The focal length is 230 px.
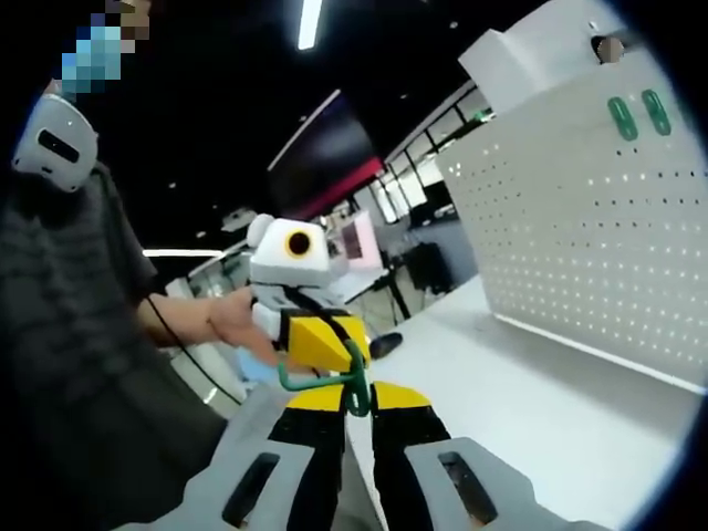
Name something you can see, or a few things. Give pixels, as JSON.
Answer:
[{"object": "dark shirt", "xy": [66, 365]}, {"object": "green wire hook", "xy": [356, 387]}]

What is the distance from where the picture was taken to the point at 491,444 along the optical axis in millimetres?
205

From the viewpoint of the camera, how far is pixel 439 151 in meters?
3.955

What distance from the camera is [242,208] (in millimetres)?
4161

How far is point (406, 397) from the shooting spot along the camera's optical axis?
88 millimetres

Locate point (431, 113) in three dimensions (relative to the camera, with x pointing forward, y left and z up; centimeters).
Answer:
(338.3, -133.8, 293.3)

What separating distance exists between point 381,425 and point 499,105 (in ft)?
10.002

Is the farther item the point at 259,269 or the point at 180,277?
the point at 180,277

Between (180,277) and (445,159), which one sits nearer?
(445,159)

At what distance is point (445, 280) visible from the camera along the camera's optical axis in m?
2.588

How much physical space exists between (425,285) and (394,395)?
275.6 cm

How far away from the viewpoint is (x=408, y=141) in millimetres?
4459

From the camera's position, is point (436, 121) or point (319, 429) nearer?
point (319, 429)

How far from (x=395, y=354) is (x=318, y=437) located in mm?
501

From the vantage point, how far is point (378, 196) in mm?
5709

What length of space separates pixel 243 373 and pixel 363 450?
1129 mm

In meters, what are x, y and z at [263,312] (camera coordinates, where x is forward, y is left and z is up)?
(0.176, 0.076, -0.031)

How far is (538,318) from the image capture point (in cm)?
32.8
